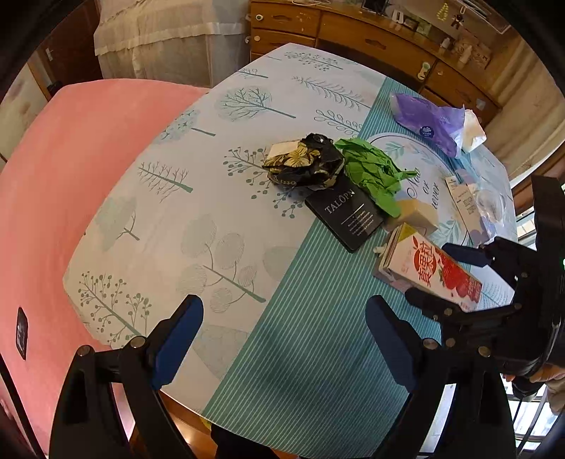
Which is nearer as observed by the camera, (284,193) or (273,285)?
(273,285)

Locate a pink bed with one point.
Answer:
[71,177]

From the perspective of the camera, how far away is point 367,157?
0.209m

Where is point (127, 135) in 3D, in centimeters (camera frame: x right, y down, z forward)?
(-39.7, -26.5, 40.8)

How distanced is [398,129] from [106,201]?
0.440 meters

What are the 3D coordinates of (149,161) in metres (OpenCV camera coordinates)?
(-0.171, -0.100, 0.231)

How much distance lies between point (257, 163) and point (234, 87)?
0.582ft

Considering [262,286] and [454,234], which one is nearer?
[262,286]

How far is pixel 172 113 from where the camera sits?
17.05 inches

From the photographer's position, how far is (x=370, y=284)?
0.662ft

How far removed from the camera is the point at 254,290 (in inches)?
7.59

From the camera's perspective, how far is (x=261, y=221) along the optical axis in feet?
0.703

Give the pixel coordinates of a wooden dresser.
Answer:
(371, 39)

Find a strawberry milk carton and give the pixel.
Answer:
[431, 268]

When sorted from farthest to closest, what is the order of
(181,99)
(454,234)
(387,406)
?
1. (181,99)
2. (454,234)
3. (387,406)

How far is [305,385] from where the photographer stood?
0.547 ft

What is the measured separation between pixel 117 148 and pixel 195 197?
40.8 cm

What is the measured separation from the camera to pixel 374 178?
20.3 cm

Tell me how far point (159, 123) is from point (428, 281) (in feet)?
1.985

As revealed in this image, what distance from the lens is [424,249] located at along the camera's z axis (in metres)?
0.174
